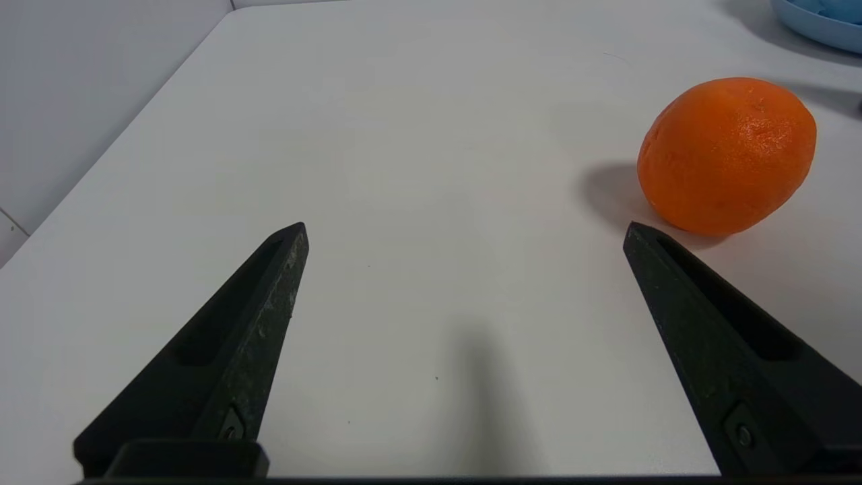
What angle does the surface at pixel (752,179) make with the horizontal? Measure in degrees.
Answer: Roughly 69 degrees
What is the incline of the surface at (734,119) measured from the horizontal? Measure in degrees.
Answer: Roughly 29 degrees
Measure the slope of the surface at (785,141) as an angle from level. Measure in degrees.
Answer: Roughly 42 degrees
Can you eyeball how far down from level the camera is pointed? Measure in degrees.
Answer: Roughly 46 degrees
